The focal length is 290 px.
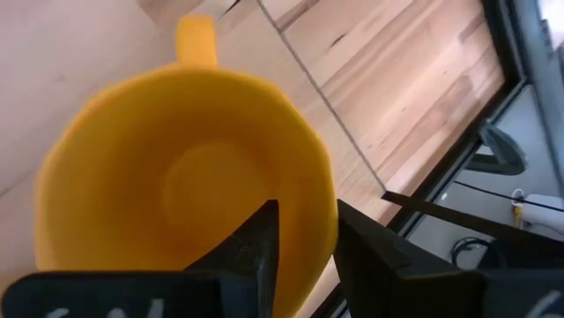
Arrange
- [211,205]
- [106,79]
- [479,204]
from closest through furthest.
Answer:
[211,205], [106,79], [479,204]

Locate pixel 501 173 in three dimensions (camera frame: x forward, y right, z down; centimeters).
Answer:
(38.6, 30.1, 1.7)

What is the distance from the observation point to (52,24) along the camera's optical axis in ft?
0.585

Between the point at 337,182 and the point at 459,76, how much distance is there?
0.244m

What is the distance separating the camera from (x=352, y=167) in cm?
24.6

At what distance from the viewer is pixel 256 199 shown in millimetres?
145

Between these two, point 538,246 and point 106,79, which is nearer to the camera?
point 538,246

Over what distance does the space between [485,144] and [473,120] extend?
0.124 ft

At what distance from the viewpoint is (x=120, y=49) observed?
196mm

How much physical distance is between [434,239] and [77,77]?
1.983m

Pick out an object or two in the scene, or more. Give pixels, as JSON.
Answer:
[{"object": "handle", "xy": [196, 40]}]

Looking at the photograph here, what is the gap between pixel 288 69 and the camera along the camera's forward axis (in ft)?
0.673

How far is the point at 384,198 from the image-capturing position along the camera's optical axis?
26.6cm

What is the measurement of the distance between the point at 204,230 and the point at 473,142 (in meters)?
0.360

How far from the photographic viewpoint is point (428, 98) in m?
0.339

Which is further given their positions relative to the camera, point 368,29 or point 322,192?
point 368,29

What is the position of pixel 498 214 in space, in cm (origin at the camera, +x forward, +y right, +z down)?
(211.5, 161.9, 39.5)

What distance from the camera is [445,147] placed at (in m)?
0.367
